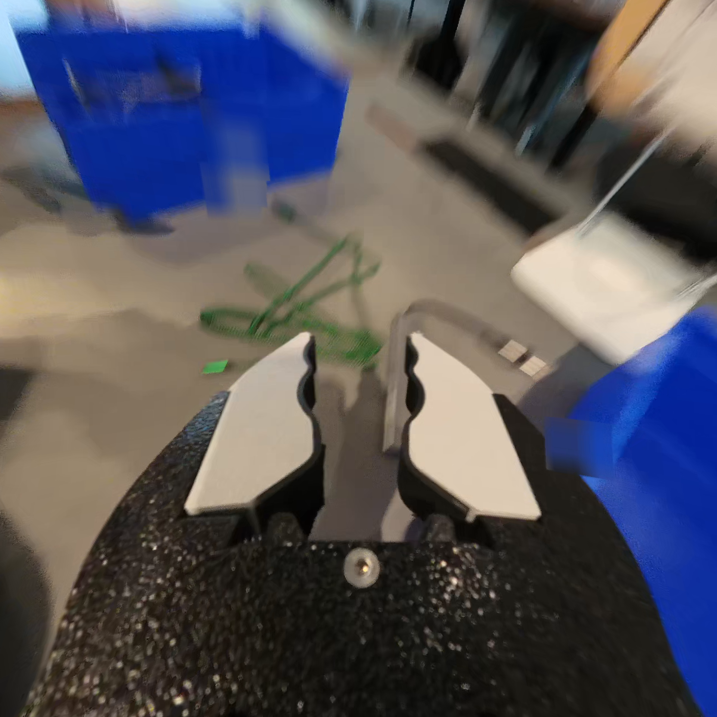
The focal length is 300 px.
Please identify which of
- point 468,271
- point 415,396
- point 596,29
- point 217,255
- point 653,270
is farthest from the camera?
point 596,29

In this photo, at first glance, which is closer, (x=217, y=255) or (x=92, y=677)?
(x=92, y=677)

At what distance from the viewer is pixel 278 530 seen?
2.26 inches

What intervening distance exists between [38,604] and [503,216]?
57.3 cm

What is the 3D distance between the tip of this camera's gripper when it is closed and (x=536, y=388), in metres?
0.229

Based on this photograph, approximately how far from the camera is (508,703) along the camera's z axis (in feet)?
0.123

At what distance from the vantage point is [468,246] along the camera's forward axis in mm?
378

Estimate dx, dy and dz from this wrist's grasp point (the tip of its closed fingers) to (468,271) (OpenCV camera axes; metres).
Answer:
(0.129, -0.093, 0.212)

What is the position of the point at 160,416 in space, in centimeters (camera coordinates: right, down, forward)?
(-15.4, 4.5, 23.4)

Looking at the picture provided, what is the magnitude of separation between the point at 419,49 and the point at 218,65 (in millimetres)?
2367

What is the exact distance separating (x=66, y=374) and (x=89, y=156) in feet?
0.617

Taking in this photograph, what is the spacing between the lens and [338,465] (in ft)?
0.766

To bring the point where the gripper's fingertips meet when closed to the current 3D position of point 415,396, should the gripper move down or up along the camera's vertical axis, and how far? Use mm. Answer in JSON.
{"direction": "down", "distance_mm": 22}

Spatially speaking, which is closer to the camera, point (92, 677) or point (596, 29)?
point (92, 677)

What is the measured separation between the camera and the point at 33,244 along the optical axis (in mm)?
295

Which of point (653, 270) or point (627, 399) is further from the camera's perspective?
point (653, 270)

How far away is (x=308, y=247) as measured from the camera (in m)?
0.342

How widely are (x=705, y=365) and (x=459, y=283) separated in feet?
0.695

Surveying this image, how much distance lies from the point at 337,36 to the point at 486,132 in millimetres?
396

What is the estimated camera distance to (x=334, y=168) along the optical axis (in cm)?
42.2

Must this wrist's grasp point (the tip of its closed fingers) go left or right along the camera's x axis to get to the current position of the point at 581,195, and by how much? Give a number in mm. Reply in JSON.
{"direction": "right", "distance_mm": 349}

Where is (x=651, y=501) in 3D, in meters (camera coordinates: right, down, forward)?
(0.244, 0.119, 0.250)

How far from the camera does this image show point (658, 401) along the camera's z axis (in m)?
0.271

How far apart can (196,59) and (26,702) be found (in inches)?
24.56

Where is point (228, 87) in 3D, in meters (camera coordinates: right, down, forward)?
(-0.188, -0.393, 0.436)

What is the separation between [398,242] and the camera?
1.198 feet

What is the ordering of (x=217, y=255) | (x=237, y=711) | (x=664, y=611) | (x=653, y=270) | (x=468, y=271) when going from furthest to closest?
1. (x=653, y=270)
2. (x=468, y=271)
3. (x=217, y=255)
4. (x=664, y=611)
5. (x=237, y=711)
